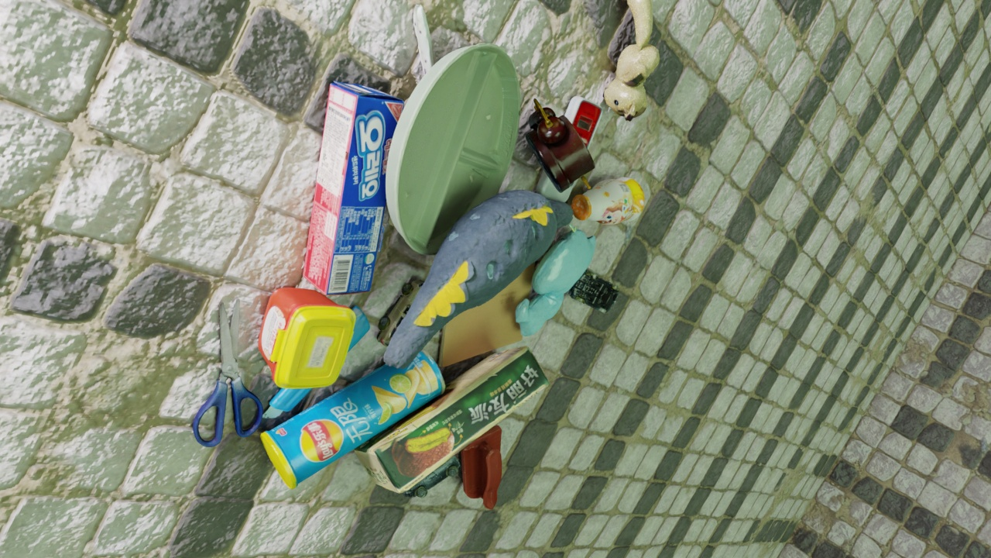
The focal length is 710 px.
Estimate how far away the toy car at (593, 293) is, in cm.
106.8
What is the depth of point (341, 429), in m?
0.799
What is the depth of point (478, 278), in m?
0.763
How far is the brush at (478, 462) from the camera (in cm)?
102.8
